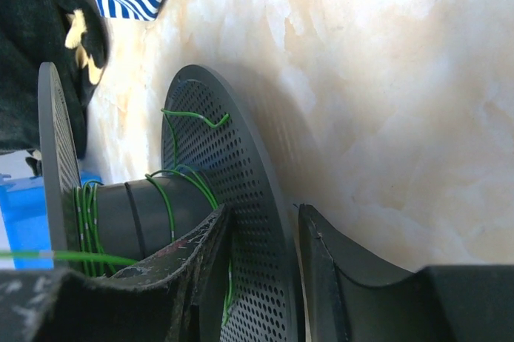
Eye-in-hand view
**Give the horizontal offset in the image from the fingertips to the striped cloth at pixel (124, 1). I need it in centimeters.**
10.1 left

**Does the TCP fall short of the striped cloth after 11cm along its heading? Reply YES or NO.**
YES.

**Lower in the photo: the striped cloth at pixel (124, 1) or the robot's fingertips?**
The robot's fingertips.

